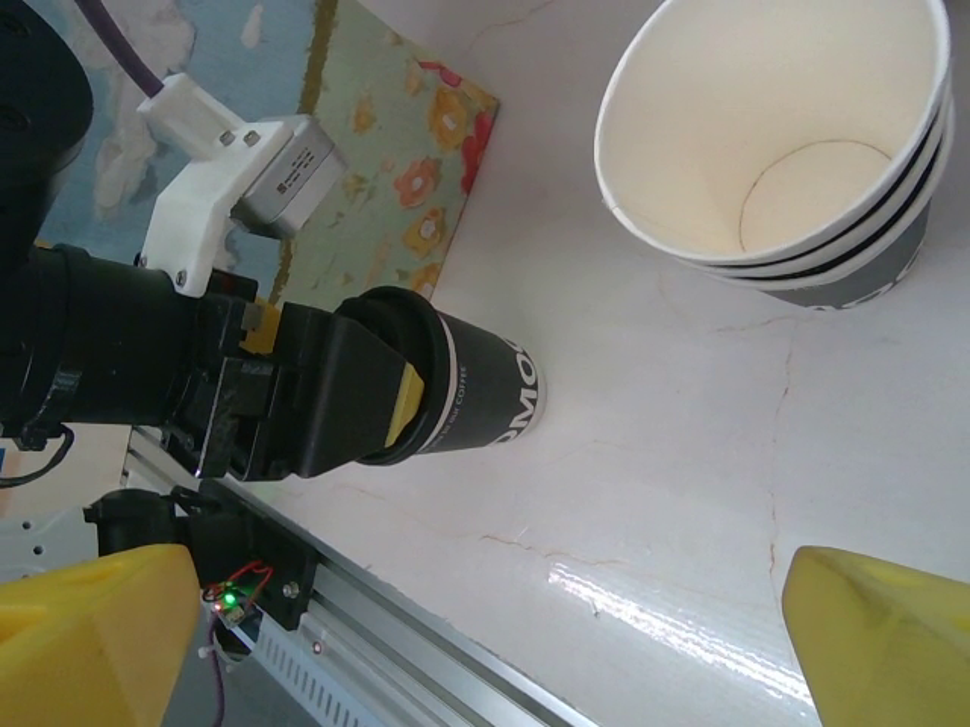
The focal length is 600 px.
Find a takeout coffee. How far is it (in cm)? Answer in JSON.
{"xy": [481, 390], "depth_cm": 29.6}
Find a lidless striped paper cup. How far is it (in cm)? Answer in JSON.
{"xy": [788, 144], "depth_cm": 23.9}
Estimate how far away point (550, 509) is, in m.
0.35
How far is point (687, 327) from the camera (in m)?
0.31
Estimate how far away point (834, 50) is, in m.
0.18
